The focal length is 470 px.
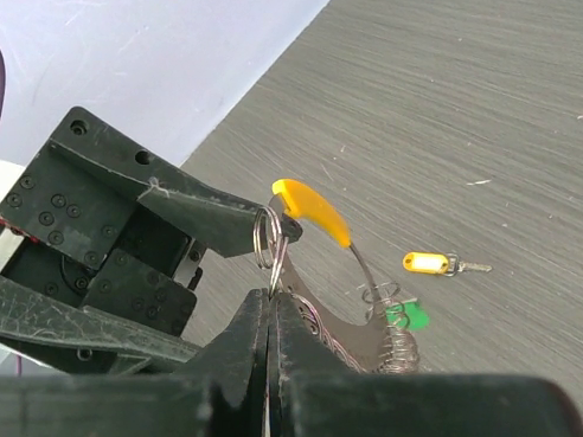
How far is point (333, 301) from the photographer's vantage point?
0.53m

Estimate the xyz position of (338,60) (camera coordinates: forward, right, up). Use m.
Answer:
(0.731, 0.071, 0.241)

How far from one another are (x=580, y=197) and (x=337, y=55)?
41.6 cm

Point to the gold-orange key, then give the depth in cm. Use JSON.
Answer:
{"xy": [427, 264], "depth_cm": 49.7}

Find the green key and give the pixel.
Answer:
(411,315)

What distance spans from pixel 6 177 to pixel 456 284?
410mm

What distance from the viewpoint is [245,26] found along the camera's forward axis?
80.6 centimetres

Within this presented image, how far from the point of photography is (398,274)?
1.681 feet

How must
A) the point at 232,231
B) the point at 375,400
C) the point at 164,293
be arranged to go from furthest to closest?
1. the point at 164,293
2. the point at 232,231
3. the point at 375,400

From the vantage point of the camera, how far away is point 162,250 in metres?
0.24

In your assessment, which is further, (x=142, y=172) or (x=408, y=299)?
(x=408, y=299)

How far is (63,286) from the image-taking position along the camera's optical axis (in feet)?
0.68

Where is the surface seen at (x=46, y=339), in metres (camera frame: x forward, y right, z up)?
(0.167, -0.091, -0.045)

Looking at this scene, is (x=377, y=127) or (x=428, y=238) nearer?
(x=428, y=238)

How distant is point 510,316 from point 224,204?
359 mm

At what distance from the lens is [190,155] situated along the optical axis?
785 millimetres

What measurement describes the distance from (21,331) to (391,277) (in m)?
0.41

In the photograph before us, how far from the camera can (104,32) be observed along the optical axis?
670mm

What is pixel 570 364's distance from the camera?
0.40 meters
